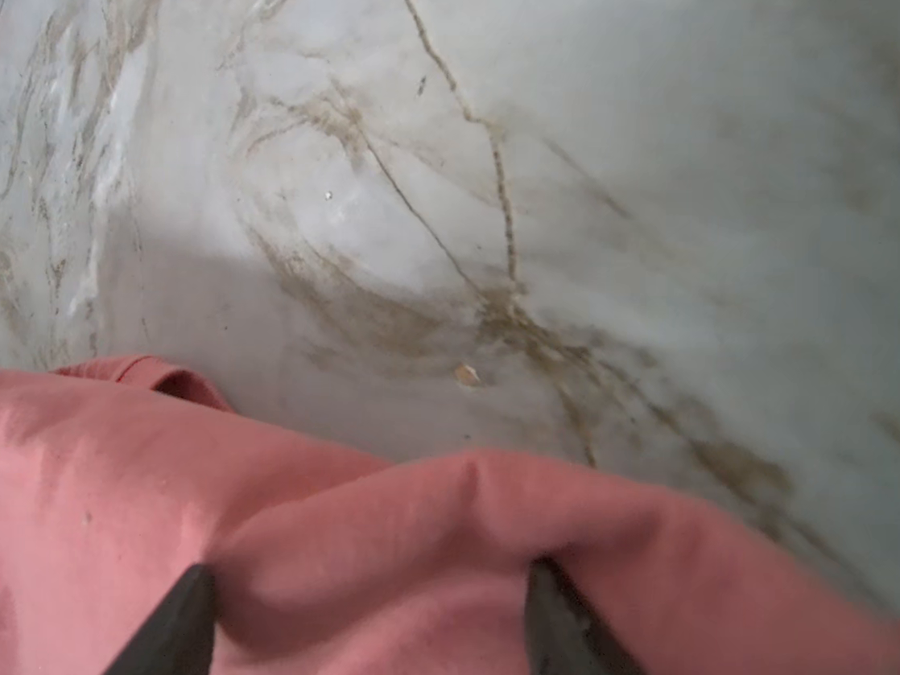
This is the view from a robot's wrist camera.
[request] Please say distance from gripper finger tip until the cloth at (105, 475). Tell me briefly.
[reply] Measured from the fingertips, the cloth is 6.5 cm away.
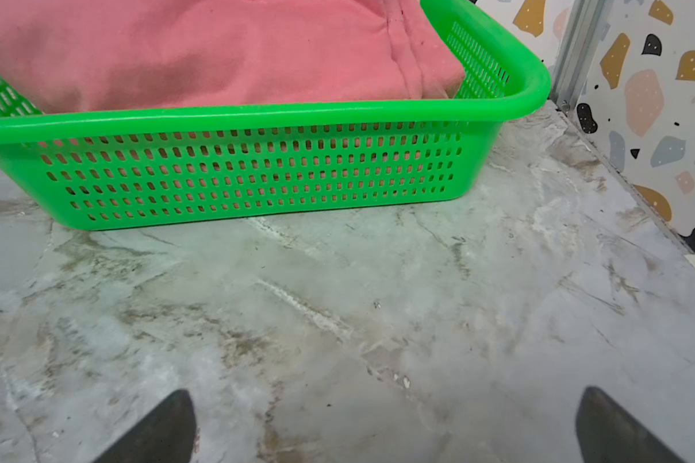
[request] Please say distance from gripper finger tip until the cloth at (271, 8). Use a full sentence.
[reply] Measured from the fingertips, the cloth at (271, 8) is 22.1 cm away.
